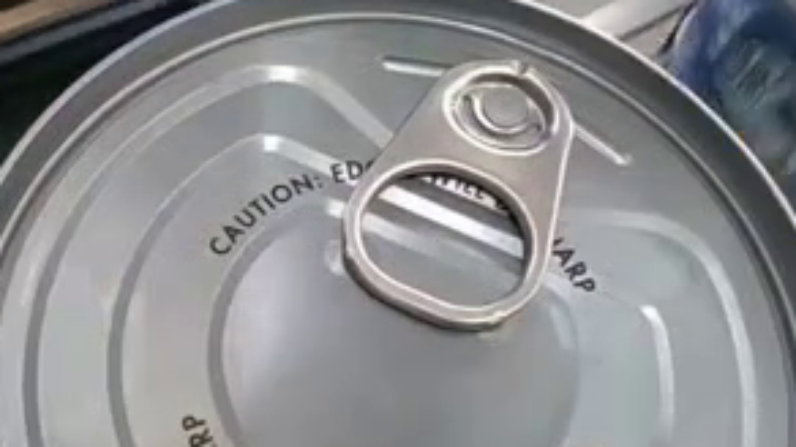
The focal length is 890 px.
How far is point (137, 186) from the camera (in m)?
0.09
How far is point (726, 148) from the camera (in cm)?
9.5
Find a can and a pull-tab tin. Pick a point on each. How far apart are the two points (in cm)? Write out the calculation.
Can: pixel (396, 393), depth ≈ 8.3 cm
Pull-tab tin: pixel (486, 134), depth ≈ 9.5 cm
Difference across the image ≈ 2.9 cm
Depth difference = 9.5 − 8.3 = 1.2 cm
Straight-line distance = √(difference across the image² + depth difference²) = √(2.9² + 1.2²) = 3.1 cm
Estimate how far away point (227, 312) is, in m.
0.09
